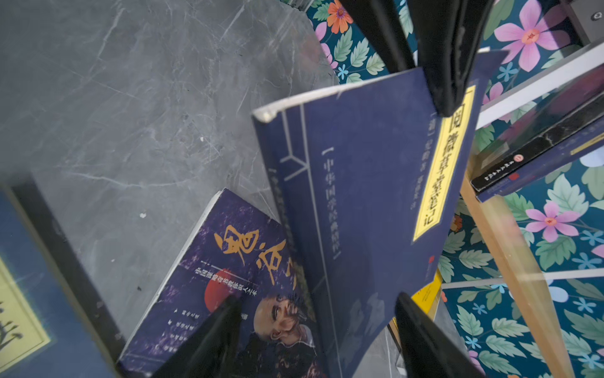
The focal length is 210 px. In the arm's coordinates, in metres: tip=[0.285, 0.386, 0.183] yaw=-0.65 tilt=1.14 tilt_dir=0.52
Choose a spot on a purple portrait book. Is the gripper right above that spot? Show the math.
Purple portrait book: pixel (233, 257)
Spot straight below the gripper: (313, 304)
Gap right in the image ≈ 0.015 m (as if seen from straight overhead; perspective puts the point's pixel left of the landing spot)
Gap up in the image ≈ 0.044 m
Image right, in the arm's axes = (cos(yaw), sin(yaw)) = (cos(-0.65), sin(-0.65)) = (0.796, -0.605)
Image up, in the arm's axes = (-sin(yaw), cos(yaw)) = (0.605, 0.796)
Move = gap right · image right + gap up · image up = 0.015 · (0.796, -0.605) + 0.044 · (0.605, 0.796) = (0.039, 0.026) m
Goal = tip + move = (0.285, 0.386) + (0.039, 0.026) = (0.324, 0.412) m
Distance to move = √(0.039² + 0.026²) = 0.047 m
Lined up (within 0.02 m)? 0.047 ≥ 0.02, so no
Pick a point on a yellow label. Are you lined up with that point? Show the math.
Yellow label: pixel (454, 126)
Spot straight below the gripper: (313, 304)
Gap right in the image ≈ 0.046 m
Gap up in the image ≈ 0.079 m
Image right, in the arm's axes = (cos(yaw), sin(yaw)) = (cos(-0.65), sin(-0.65)) = (0.796, -0.605)
Image up, in the arm's axes = (-sin(yaw), cos(yaw)) = (0.605, 0.796)
Move = gap right · image right + gap up · image up = 0.046 · (0.796, -0.605) + 0.079 · (0.605, 0.796) = (0.084, 0.035) m
Goal = tip + move = (0.285, 0.386) + (0.084, 0.035) = (0.369, 0.421) m
Distance to move = √(0.084² + 0.035²) = 0.091 m
Lined up (within 0.02 m)? 0.091 ≥ 0.02, so no
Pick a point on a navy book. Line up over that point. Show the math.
Navy book: pixel (66, 343)
Spot straight below the gripper: (313, 304)
Gap right in the image ≈ -0.082 m
Gap up in the image ≈ -0.017 m
Image right, in the arm's axes = (cos(yaw), sin(yaw)) = (cos(-0.65), sin(-0.65)) = (0.796, -0.605)
Image up, in the arm's axes = (-sin(yaw), cos(yaw)) = (0.605, 0.796)
Move = gap right · image right + gap up · image up = -0.082 · (0.796, -0.605) + (-0.017) · (0.605, 0.796) = (-0.076, 0.036) m
Goal = tip + move = (0.285, 0.386) + (-0.076, 0.036) = (0.209, 0.422) m
Distance to move = √((-0.076)² + 0.036²) = 0.084 m
Already lined up (within 0.02 m)? 0.084 ≥ 0.02, so no
